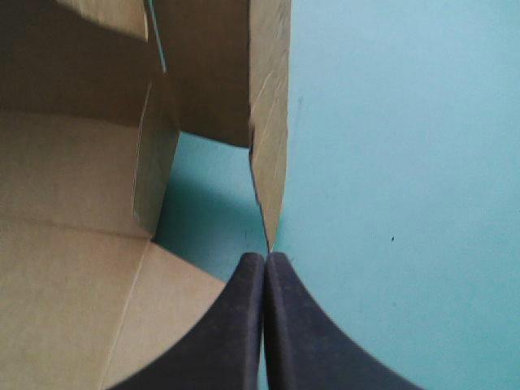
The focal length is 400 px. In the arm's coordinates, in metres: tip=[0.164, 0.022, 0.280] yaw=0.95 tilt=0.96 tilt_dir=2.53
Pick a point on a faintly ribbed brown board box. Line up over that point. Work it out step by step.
Faintly ribbed brown board box: at (96, 300)
Going straight down, the gripper lands at: (259, 380)
Error right in the picture: about -0.130 m
Error up in the picture: about 0.055 m
Picture right, in the arm's axes = (cos(yaw), sin(yaw)) = (cos(0.95), sin(0.95)) = (0.582, 0.813)
Picture up, in the arm's axes = (-sin(yaw), cos(yaw)) = (-0.813, 0.582)
Move = error right * picture right + error up * picture up = -0.130 * (0.582, 0.813) + 0.055 * (-0.813, 0.582) = (-0.120, -0.074) m
Goal = tip + move = (0.164, 0.022) + (-0.120, -0.074) = (0.044, -0.052) m
Distance to move = sqrt((-0.120)^2 + (-0.074)^2) = 0.141 m
Lined up before moving (within 0.02 m)? 0.141 >= 0.02, so no
